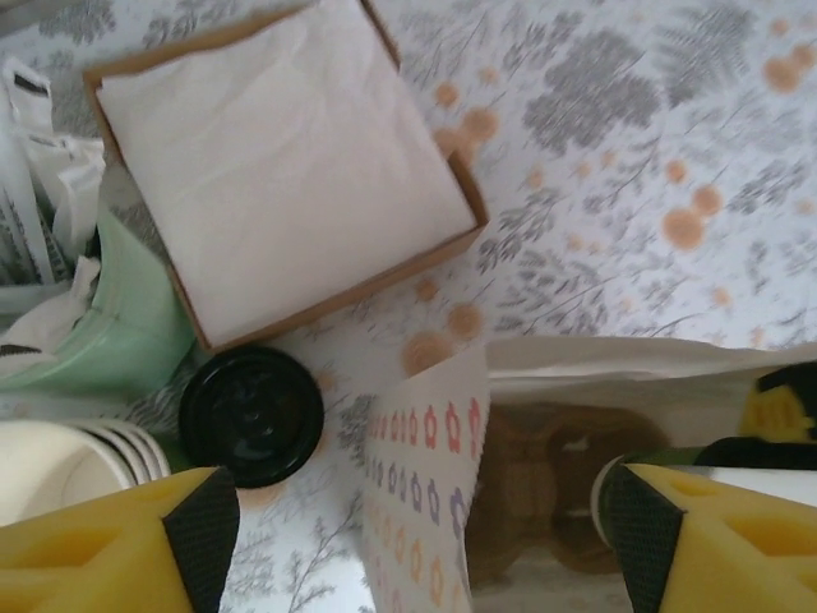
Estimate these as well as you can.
In order to align with the black lid, should the arm translate left or right? -> Left.
